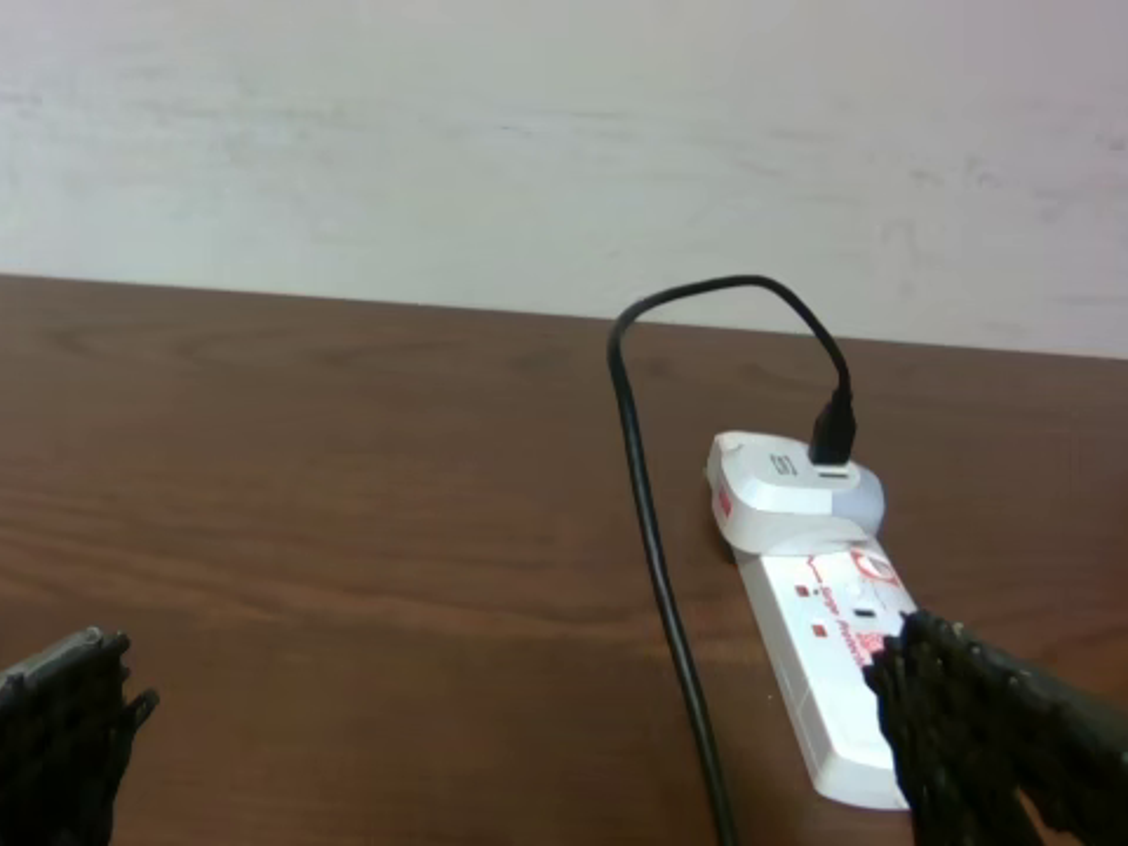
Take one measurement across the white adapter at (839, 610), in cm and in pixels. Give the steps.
Physical span ≈ 6.2 cm
Edge pixels: (765, 638), (904, 587)
Span in pixels = sqrt((904 - 765)^2 + (638 - 587)^2) = 148 px
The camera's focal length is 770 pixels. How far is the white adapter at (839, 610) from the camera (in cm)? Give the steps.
Distance = focal length * physical span / span in pixels = 770 * 6.2 / 148 = 32.3 cm
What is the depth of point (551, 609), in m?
0.328
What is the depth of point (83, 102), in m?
0.552
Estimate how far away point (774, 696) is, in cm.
29.2
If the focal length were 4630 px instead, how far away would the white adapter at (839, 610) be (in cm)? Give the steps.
Distance = focal length * physical span / span in pixels = 4630 * 6.2 / 148 = 194.0 cm
